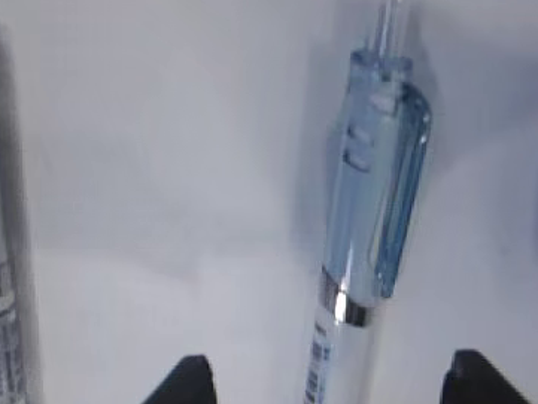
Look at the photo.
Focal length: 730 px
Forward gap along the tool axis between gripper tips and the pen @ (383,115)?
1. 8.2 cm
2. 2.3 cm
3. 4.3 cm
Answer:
2.
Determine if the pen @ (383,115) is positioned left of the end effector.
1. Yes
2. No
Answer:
2.
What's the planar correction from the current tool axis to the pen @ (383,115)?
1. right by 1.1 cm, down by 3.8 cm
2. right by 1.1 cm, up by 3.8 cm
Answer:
2.
